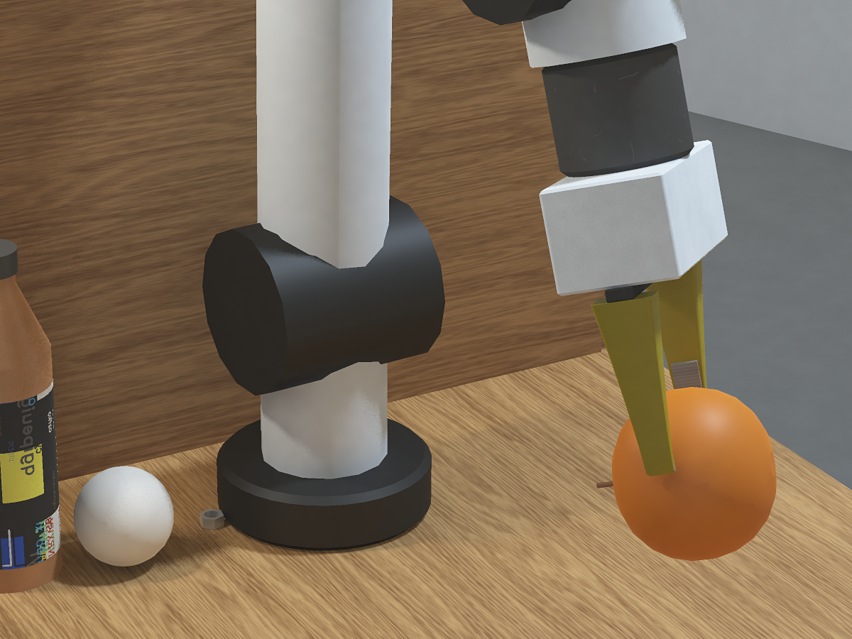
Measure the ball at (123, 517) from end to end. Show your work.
Actual size ≈ 5.6 cm
Opposite edges: (123, 466), (123, 566)
Size in the image = 566 − 466 = 100 px
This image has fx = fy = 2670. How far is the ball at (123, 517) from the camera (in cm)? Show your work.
Depth = focal length × actual size ÷ size in the image = 2670 × 5.6 ÷ 100 = 149.5 cm
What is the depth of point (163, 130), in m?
1.577
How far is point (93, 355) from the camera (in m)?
1.605
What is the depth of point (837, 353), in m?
3.619
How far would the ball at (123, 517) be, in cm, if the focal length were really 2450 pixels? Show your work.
Depth = focal length × actual size ÷ size in the image = 2450 × 5.6 ÷ 100 = 137.2 cm
